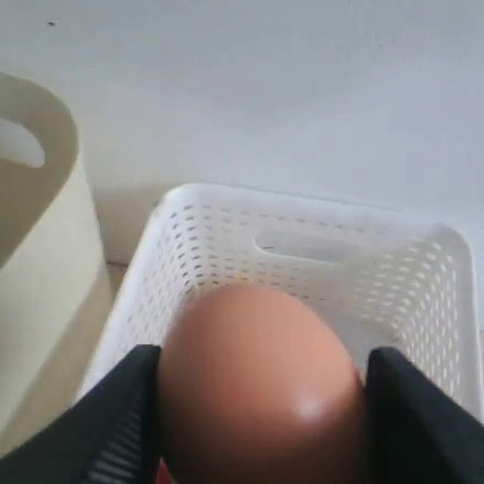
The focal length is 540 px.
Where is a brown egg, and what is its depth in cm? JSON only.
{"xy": [262, 415], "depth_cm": 9.4}
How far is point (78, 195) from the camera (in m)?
0.205
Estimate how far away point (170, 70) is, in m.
0.213
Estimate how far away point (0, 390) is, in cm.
18.8
